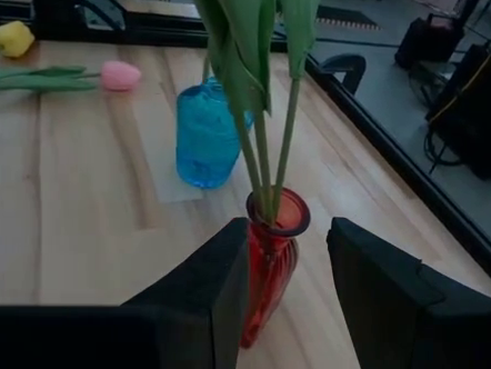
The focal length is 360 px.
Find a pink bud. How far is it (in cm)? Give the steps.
Pixel: (120, 76)
Edge pixels: (101, 76), (140, 76)
Apparent size = 140 - 101 = 39 px
True size ~ 4.4 cm
Distance from the camera = focal length * true size / apparent size = 360 * 4.4 / 39 = 40.6 cm
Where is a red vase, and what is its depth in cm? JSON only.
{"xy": [271, 239], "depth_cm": 19.7}
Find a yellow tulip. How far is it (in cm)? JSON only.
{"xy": [12, 36], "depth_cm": 40.9}
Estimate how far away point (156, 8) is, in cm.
60.7
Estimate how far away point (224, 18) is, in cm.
11.4
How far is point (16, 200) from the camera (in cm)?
28.7
